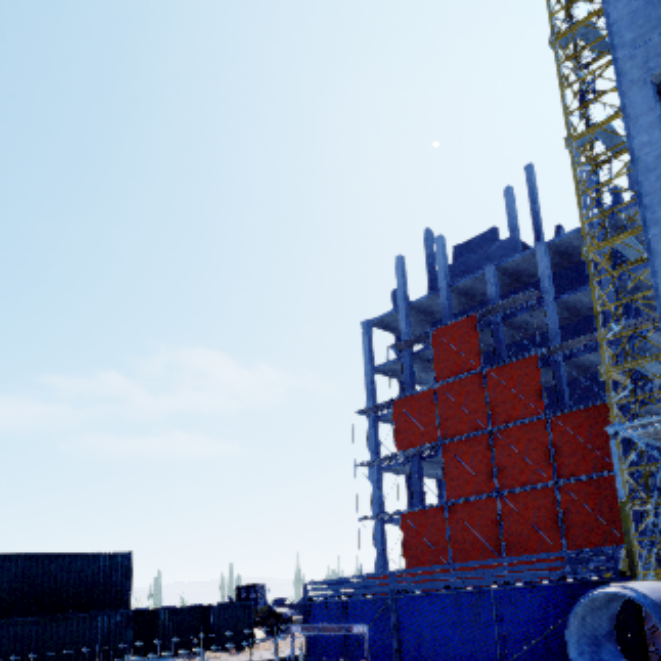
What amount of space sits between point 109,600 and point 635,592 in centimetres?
2798

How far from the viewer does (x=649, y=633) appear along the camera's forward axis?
11066mm

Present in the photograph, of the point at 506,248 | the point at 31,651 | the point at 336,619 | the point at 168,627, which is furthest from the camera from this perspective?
the point at 506,248

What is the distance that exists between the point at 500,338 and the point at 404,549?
15.5m

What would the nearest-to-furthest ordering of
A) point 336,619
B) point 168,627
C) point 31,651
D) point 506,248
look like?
point 336,619, point 31,651, point 168,627, point 506,248

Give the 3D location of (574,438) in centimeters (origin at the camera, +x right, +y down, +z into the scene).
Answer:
(1382, 621, 3496)

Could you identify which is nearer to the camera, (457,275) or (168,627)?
(168,627)

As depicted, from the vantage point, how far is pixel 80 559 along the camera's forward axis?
2909 cm

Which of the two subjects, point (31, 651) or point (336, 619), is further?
point (31, 651)

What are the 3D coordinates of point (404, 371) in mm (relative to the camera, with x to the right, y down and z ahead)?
(5734, 3361, 48618)

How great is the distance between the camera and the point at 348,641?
38.3ft

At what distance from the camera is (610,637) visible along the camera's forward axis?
715 cm

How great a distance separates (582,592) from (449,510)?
33.3 metres

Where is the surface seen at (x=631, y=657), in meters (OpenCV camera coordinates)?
(3.76, 4.09, 7.24)

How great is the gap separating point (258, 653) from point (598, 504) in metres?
19.2

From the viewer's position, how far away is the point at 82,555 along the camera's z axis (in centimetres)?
2919

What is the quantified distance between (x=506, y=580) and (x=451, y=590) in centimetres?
101

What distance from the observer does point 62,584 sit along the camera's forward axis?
2825 centimetres

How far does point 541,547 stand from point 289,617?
49.7 feet

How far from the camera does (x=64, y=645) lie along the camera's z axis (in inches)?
1028

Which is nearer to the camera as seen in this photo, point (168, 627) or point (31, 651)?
point (31, 651)

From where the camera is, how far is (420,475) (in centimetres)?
4529

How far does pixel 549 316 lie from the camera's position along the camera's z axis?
40525 millimetres
